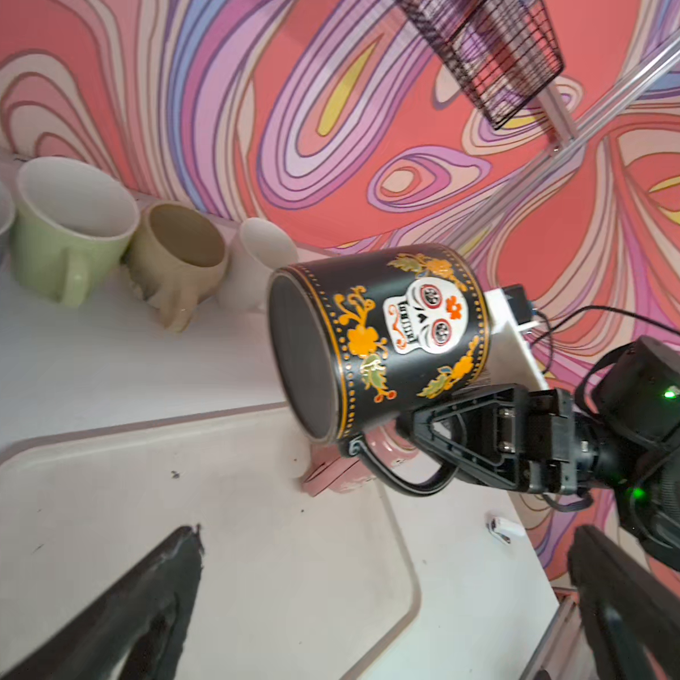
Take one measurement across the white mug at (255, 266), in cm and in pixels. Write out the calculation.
Physical size ≈ 11.8 cm
Opposite edges: (231, 310), (278, 226)
Size in pixels = √((278 − 231)² + (310 − 226)²) = 96 px
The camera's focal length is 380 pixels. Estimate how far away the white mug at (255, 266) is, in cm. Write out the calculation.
Depth = focal length × physical size ÷ size in pixels = 380 × 11.8 ÷ 96 = 46.7 cm
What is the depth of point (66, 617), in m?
0.262
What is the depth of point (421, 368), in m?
0.214
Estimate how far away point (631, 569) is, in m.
0.076
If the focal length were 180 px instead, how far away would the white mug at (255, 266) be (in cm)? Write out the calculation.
Depth = focal length × physical size ÷ size in pixels = 180 × 11.8 ÷ 96 = 22.1 cm
